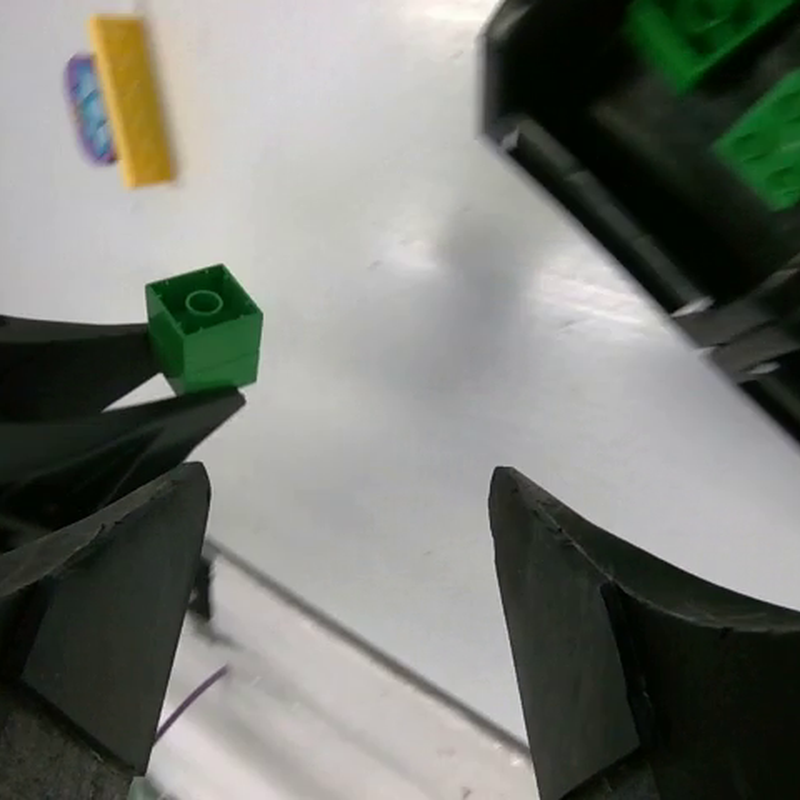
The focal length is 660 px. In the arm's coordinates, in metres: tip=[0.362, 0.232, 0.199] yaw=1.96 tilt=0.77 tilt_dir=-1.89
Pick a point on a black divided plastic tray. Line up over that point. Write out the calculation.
Black divided plastic tray: pixel (555, 159)
Where the gripper would land: (607, 310)
Offset right in the picture ≈ -0.012 m
Offset up in the picture ≈ 0.063 m
Picture right, in the arm's axes = (cos(yaw), sin(yaw)) = (cos(1.96), sin(1.96)) = (-0.379, 0.925)
Picture up, in the arm's axes = (-sin(yaw), cos(yaw)) = (-0.925, -0.379)
Move = offset right × picture right + offset up × picture up = -0.012 × (-0.379, 0.925) + 0.063 × (-0.925, -0.379) = (-0.054, -0.035) m
Target = tip + move = (0.362, 0.232) + (-0.054, -0.035) = (0.308, 0.197) m
Distance to move = √((-0.054)² + (-0.035)²) = 0.064 m
Lined up before moving (within 0.02 m)? 0.064 ≥ 0.02, so no
